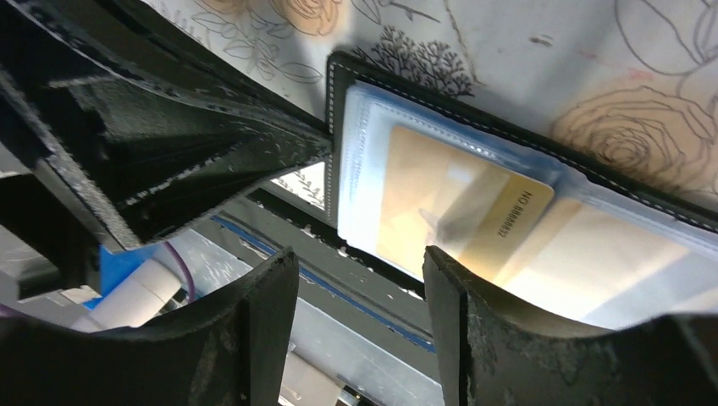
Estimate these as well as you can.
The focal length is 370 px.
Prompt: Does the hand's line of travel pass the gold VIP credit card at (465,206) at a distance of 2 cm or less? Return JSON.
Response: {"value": false}

